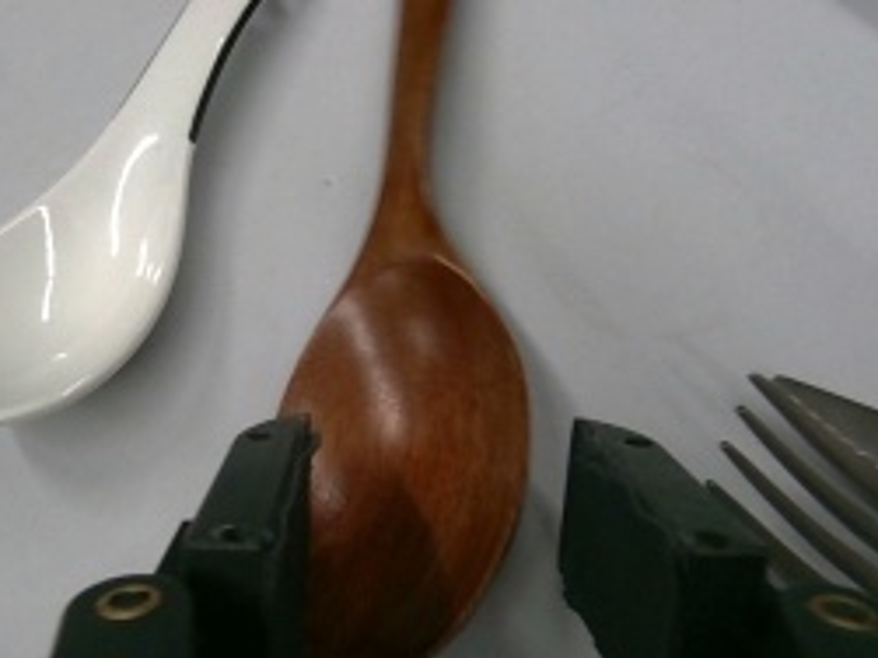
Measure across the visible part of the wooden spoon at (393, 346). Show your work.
Actual span ≈ 2.9 cm
Endpoints: (305, 353), (511, 339)
Span in the image = √((511 - 305)² + (353 - 339)²) = 206 px
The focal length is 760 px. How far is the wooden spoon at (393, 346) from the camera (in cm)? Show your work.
Depth = focal length × actual span / span in the image = 760 × 2.9 / 206 = 10.7 cm
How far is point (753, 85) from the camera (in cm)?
14.1
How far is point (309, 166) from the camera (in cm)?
14.9
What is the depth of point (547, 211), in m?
0.137
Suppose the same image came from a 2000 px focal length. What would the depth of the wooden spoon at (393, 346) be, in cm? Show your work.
Depth = focal length × actual span / span in the image = 2000 × 2.9 / 206 = 28.2 cm
